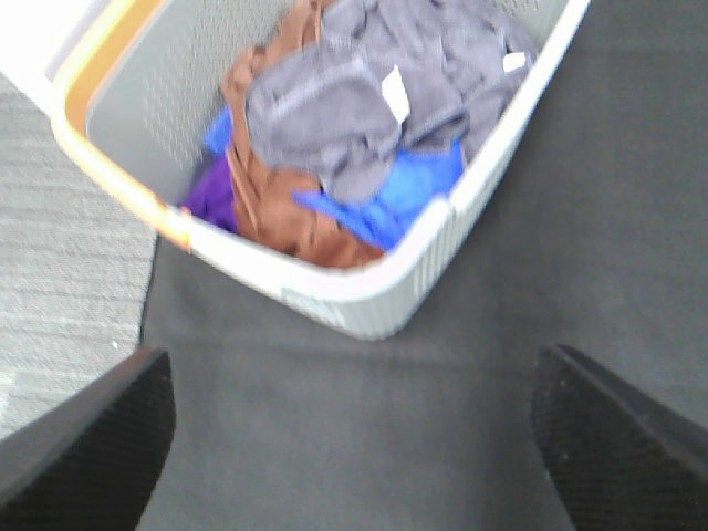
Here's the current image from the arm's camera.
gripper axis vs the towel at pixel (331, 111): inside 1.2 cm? No.
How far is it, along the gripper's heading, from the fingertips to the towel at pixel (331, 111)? Around 30.9 cm.
